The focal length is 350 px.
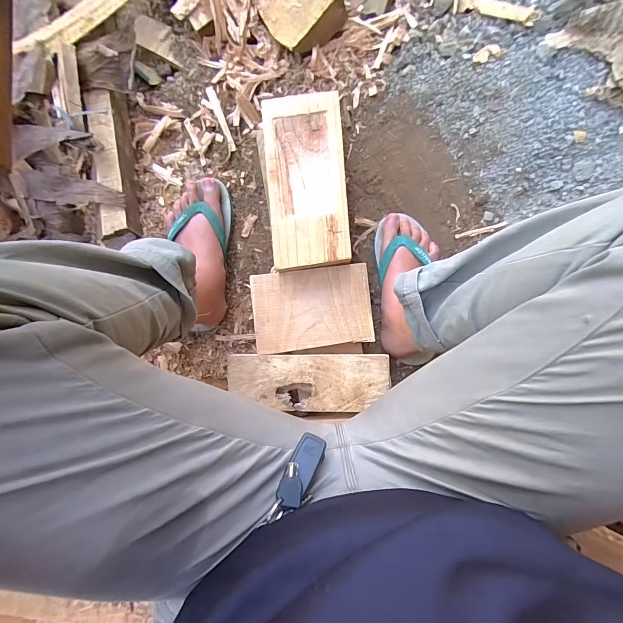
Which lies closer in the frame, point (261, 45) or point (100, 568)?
point (100, 568)

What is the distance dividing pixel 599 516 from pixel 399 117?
1.967ft

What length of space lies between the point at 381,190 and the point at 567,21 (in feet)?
1.235

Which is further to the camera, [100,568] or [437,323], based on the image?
[437,323]

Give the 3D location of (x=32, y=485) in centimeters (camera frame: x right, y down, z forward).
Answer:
(-16.4, 10.2, 20.5)

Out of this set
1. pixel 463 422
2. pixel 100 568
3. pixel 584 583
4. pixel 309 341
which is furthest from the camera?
pixel 309 341

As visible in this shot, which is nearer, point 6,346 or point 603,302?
point 6,346

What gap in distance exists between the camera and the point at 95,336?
26.7cm

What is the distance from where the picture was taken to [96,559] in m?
0.233

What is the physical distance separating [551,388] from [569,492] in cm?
8.5

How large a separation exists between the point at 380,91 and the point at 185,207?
1.283 feet

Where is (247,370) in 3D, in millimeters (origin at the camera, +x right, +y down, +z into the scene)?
(-106, 97, 575)

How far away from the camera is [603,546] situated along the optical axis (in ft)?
1.698

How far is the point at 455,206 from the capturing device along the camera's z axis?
610 millimetres

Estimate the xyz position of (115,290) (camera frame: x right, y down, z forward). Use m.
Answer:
(-0.187, -0.020, 0.332)

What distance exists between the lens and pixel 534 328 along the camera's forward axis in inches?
10.96

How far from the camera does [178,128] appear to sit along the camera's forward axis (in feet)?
2.081

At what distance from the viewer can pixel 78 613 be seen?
617 mm

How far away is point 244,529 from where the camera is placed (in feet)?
1.027

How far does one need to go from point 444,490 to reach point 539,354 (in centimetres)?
15.7

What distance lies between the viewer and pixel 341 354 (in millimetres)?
567

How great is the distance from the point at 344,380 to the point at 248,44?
596 mm

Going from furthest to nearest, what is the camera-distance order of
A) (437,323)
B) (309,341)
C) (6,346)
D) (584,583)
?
(309,341), (437,323), (6,346), (584,583)
